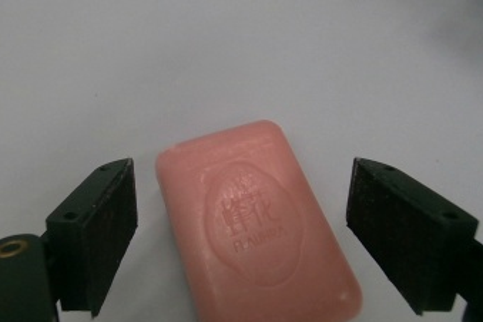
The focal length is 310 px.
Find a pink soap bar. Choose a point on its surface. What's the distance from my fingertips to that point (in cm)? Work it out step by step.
Where the fingertips would meet: pixel (235, 180), depth ≈ 11.4 cm
Pink soap bar: pixel (271, 278), depth ≈ 9.8 cm
Ahead = object depth - fingertip depth = 9.8 - 11.4 = -1.6 cm
Right of the fingertips ≈ 1.0 cm
Down from the fingertips ≈ 3.0 cm
Total distance = sqrt(ahead^2 + right^2 + down^2) = sqrt((-1.6)^2 + 1.0^2 + 3.0^2) = 3.5 cm
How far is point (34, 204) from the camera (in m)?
0.135
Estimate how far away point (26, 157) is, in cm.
14.4
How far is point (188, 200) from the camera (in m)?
0.108
